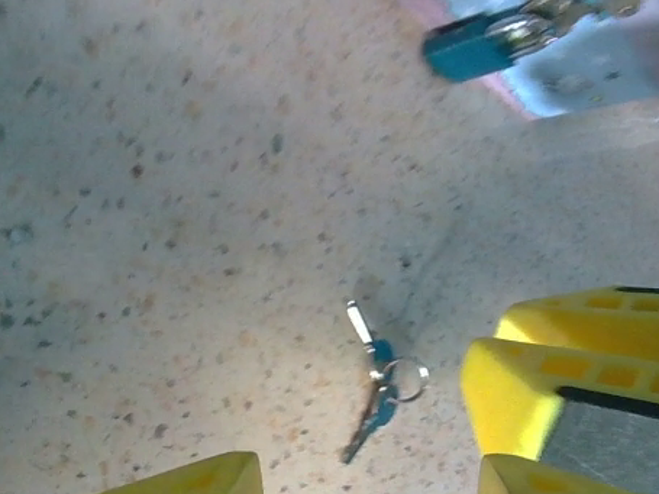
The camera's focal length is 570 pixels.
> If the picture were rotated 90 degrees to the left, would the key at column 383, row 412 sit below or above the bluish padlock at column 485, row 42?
below
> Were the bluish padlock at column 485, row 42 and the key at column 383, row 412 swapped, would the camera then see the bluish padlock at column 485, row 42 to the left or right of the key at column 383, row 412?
left
